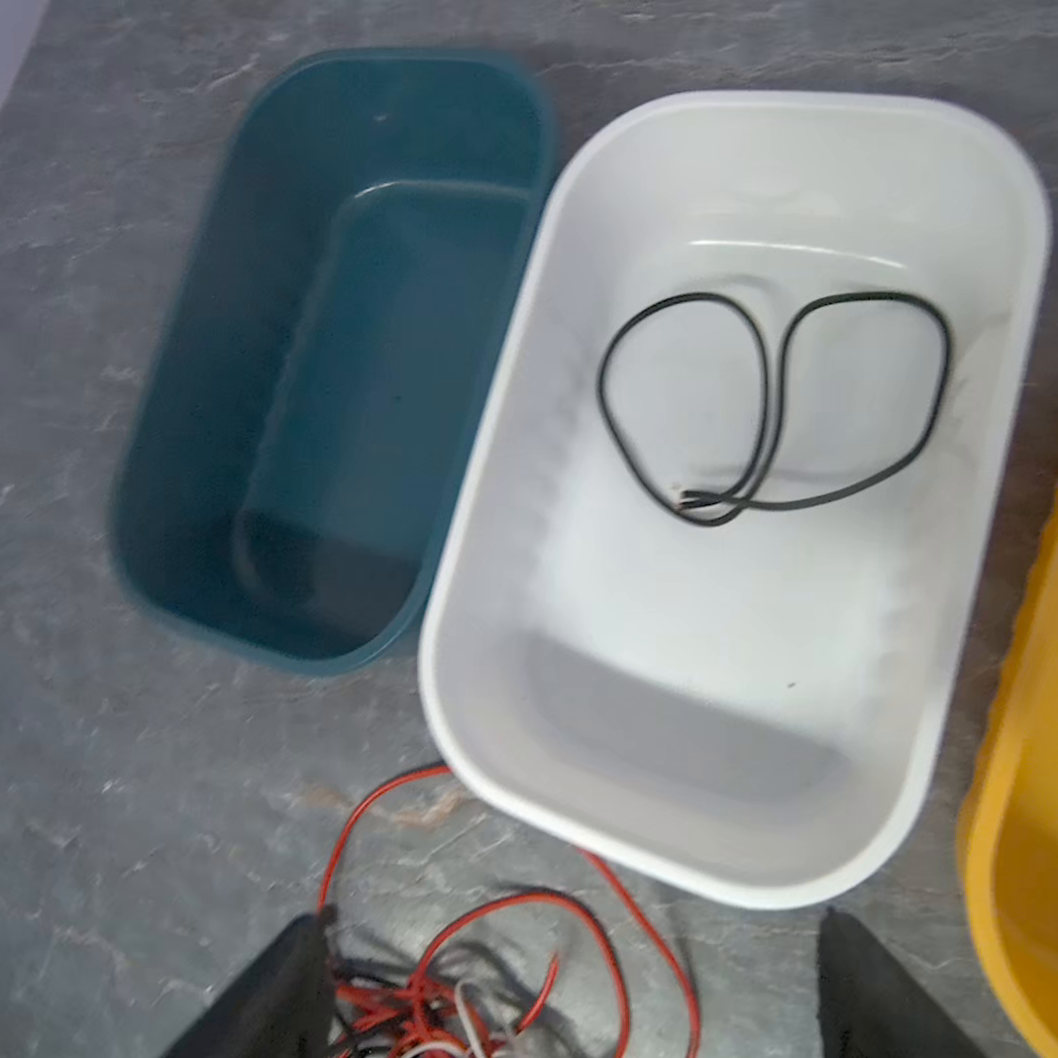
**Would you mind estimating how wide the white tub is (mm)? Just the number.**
163

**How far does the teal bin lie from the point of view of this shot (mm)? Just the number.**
348

